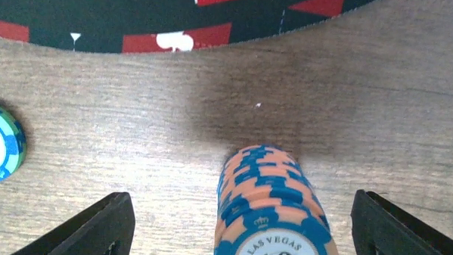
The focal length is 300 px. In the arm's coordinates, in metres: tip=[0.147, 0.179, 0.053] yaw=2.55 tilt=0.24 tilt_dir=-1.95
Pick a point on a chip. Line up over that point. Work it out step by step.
Chip: pixel (10, 138)
Going straight down, the gripper lands at: (242, 210)
Gap right in the image ≈ -0.107 m
Gap up in the image ≈ 0.010 m
Image right, in the arm's axes = (cos(yaw), sin(yaw)) = (cos(2.55), sin(2.55)) = (-0.830, 0.558)
Image up, in the arm's axes = (-sin(yaw), cos(yaw)) = (-0.558, -0.830)
Move = gap right × image right + gap up × image up = -0.107 × (-0.830, 0.558) + 0.010 × (-0.558, -0.830) = (0.083, -0.068) m
Target = tip + move = (0.147, 0.179) + (0.083, -0.068) = (0.230, 0.111) m
Length of the move = √(0.083² + (-0.068)²) = 0.107 m
Lined up before the move (within 0.02 m)? 0.107 ≥ 0.02, so no
